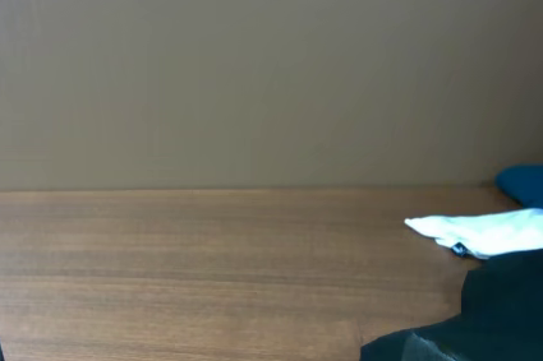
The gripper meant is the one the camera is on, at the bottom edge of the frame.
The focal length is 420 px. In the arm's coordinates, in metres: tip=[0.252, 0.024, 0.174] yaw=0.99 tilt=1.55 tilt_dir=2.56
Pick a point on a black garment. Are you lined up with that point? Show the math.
Black garment: at (538, 327)
Spot straight below the gripper: below the picture
Offset right in the picture ≈ 0.219 m
Offset up in the picture ≈ 0.152 m
Picture right, in the arm's axes = (cos(yaw), sin(yaw)) = (cos(0.99), sin(0.99)) = (0.549, 0.836)
Picture up, in the arm's axes = (-sin(yaw), cos(yaw)) = (-0.836, 0.549)
Move = offset right × picture right + offset up × picture up = 0.219 × (0.549, 0.836) + 0.152 × (-0.836, 0.549) = (-0.007, 0.267) m
Goal = tip + move = (0.252, 0.024) + (-0.007, 0.267) = (0.245, 0.291) m
Length of the move = √((-0.007)² + 0.267²) = 0.267 m
Lined up (within 0.02 m)? 0.267 ≥ 0.02, so no
